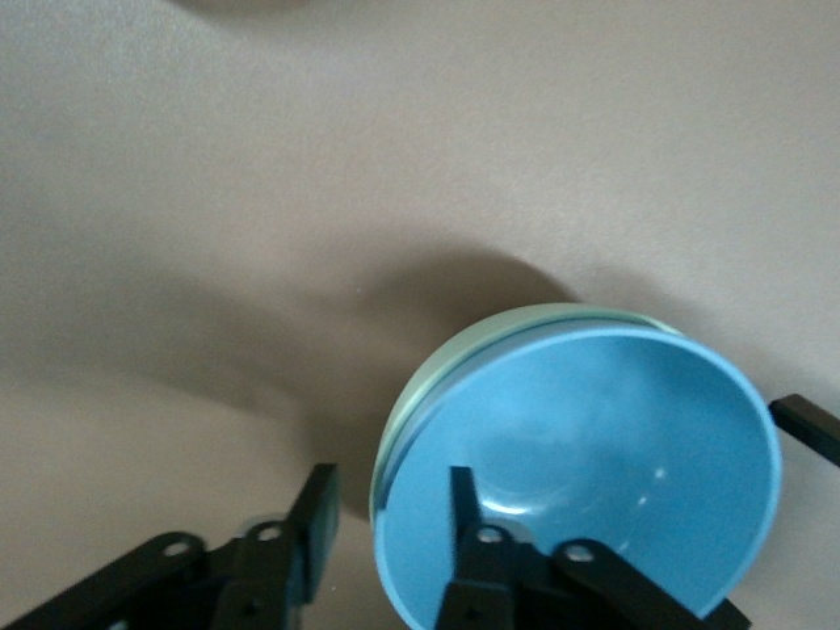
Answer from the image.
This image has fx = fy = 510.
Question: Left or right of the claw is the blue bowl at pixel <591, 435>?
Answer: I'd say right.

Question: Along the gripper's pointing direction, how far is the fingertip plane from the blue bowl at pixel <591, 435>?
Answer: It's 53 mm.

